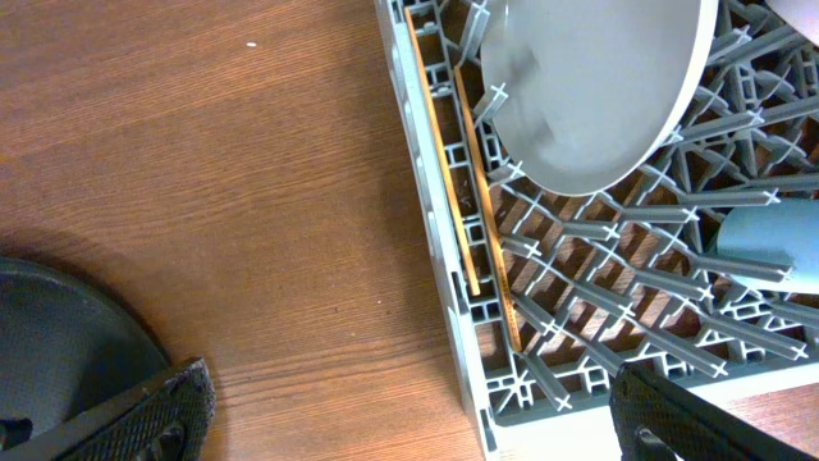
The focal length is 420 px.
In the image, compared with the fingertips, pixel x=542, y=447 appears lower.
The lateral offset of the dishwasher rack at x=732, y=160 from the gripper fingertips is 27.7 cm right.
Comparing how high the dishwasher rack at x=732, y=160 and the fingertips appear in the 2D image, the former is higher.
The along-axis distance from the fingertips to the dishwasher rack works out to 27.4 cm.
